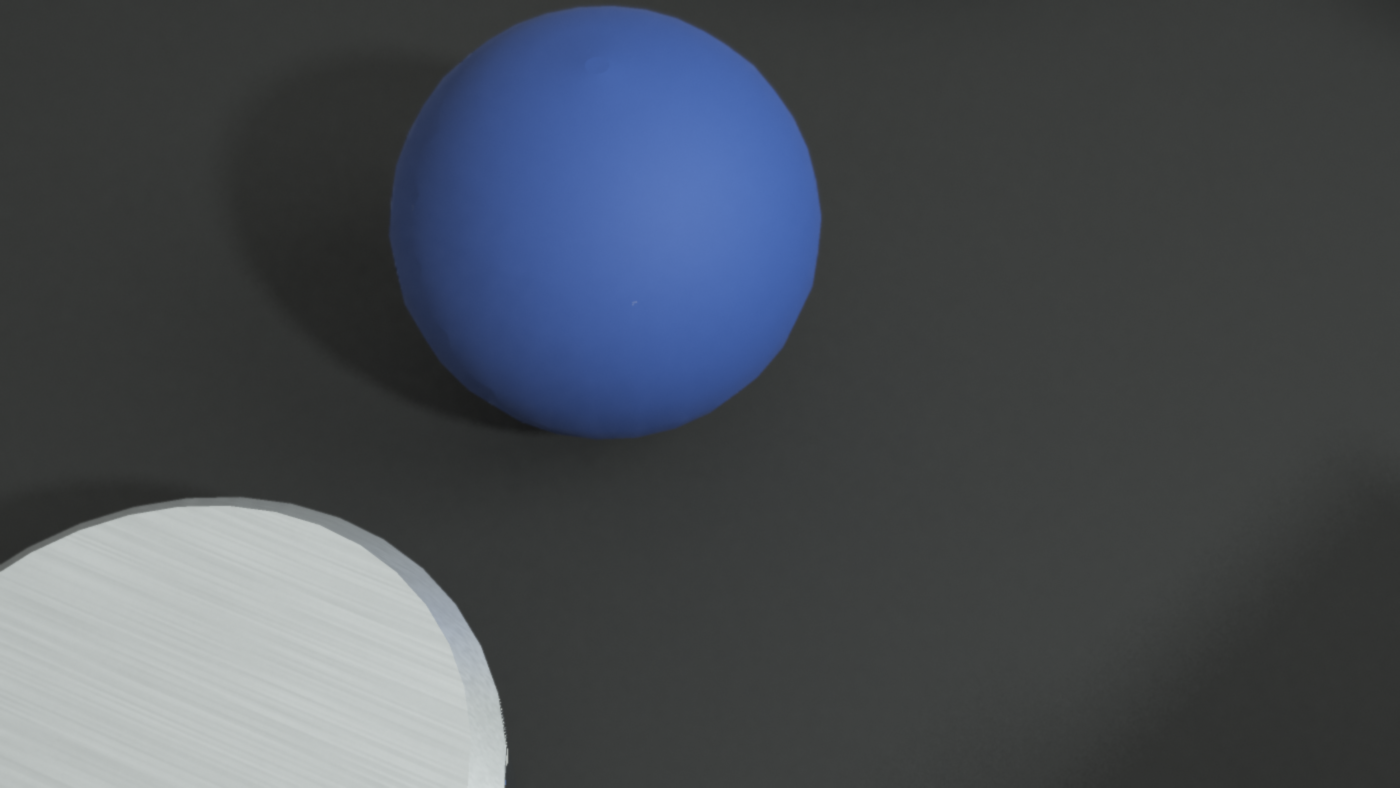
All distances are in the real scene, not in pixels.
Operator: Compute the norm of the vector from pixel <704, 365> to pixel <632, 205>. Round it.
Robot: about 3 cm
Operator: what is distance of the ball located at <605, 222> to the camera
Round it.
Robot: about 24 cm
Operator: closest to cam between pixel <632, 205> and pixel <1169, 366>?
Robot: pixel <632, 205>
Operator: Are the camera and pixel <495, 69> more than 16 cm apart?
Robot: yes
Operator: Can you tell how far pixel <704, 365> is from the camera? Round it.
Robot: about 25 cm
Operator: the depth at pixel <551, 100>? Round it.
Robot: about 24 cm
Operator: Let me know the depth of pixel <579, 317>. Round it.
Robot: about 24 cm
